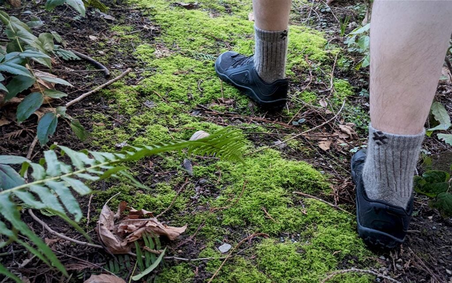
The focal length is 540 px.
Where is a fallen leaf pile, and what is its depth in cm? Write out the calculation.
Pixel: (130, 227)
Edge pixels: (97, 228), (186, 227)
Span in the image = sqrt((186 - 97)^2 + (228 - 227)^2) = 89 px
Physical span ≈ 15.0 cm
Distance = focal length * physical span / span in the image = 540 * 15.0 / 89 = 91.0 cm
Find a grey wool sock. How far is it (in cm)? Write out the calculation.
Pixel: (390, 166)
Edge pixels: (387, 201), (395, 134)
Span in the image = sqrt((395 - 387)^2 + (201 - 134)^2) = 67 px
Physical span ≈ 11.7 cm
Distance = focal length * physical span / span in the image = 540 * 11.7 / 67 = 94.3 cm
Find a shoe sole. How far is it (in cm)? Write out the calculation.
Pixel: (374, 233)
Edge pixels: (351, 170), (386, 248)
Span in the image = sqrt((386 - 351)^2 + (248 - 170)^2) = 85 px
Physical span ≈ 14.9 cm
Distance = focal length * physical span / span in the image = 540 * 14.9 / 85 = 94.7 cm
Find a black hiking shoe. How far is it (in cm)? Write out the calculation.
Pixel: (378, 213)
Edge pixels: (352, 157), (395, 247)
Span in the image = sqrt((395 - 352)^2 + (247 - 157)^2) = 100 px
Physical span ≈ 17.4 cm
Distance = focal length * physical span / span in the image = 540 * 17.4 / 100 = 94.0 cm
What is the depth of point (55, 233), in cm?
88.4
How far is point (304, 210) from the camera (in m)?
1.012
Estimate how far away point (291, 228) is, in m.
0.974
